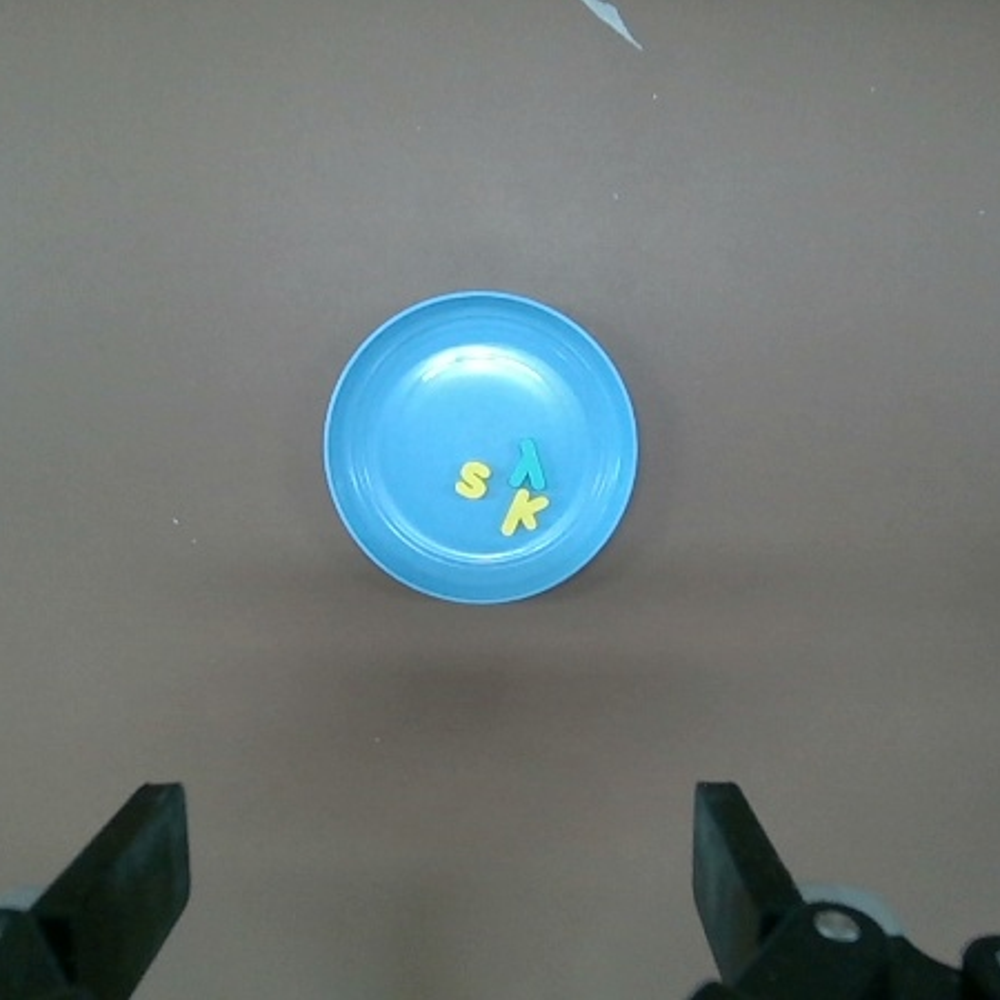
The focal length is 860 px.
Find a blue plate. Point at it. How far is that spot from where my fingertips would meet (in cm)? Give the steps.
Where the fingertips would meet: pixel (443, 802), depth ≈ 16.4 cm
Blue plate: pixel (478, 434), depth ≈ 55.9 cm
Ahead = object depth − fingertip depth = 55.9 − 16.4 = 39.5 cm
Right of the fingertips ≈ -0.2 cm
Down from the fingertips ≈ -9.0 cm
Total distance = √(ahead² + right² + down²) = √(39.5² + (-0.2)² + (-9.0)²) = 40.5 cm
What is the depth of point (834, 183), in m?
0.542
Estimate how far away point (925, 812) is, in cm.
58.5
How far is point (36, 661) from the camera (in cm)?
59.0
